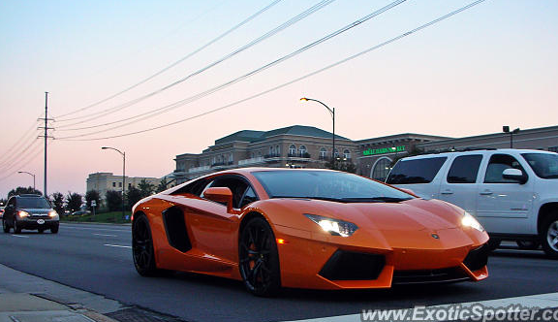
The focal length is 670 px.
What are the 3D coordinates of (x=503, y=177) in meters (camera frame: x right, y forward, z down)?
(3.67, 10.98, 0.26)

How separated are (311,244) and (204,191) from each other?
1737 mm

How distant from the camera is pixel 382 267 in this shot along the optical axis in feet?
18.5

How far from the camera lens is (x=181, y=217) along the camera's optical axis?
7920 mm

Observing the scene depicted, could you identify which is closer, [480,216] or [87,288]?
[87,288]

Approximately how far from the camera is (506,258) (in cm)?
1125

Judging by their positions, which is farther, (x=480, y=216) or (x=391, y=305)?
(x=480, y=216)

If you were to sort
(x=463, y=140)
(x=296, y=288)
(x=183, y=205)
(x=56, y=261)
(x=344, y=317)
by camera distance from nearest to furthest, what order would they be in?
1. (x=344, y=317)
2. (x=296, y=288)
3. (x=183, y=205)
4. (x=56, y=261)
5. (x=463, y=140)

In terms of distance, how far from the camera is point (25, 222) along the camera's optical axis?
25253 mm

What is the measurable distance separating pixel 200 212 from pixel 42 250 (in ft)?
27.4

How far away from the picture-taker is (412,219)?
237 inches

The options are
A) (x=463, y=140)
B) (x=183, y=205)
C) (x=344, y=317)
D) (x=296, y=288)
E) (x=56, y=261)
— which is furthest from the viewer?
(x=463, y=140)

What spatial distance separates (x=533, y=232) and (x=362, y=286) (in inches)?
256

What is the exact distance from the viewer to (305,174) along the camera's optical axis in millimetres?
7302

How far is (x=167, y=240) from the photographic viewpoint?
800 cm

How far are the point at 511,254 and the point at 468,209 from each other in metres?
1.40

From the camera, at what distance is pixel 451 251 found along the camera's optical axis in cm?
575

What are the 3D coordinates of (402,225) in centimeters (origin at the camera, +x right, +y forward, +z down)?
(108, 588, 56)

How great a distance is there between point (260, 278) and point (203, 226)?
4.37 feet

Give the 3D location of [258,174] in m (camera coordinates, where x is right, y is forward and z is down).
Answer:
(-0.22, 7.19, 0.14)

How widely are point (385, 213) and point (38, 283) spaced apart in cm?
468

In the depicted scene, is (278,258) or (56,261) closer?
(278,258)

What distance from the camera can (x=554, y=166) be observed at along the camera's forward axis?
36.8ft
